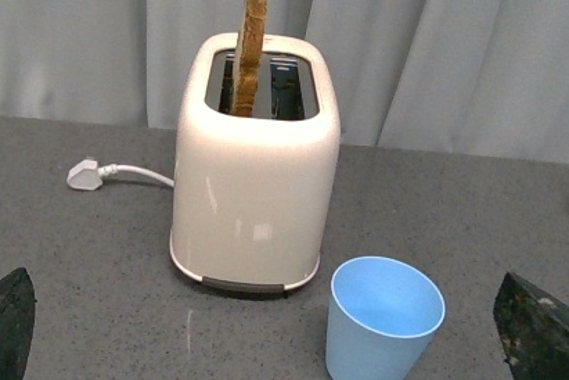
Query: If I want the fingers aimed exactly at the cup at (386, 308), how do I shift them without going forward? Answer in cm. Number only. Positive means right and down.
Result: 12.9, 22.6
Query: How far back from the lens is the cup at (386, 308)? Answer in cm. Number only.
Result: 42.9
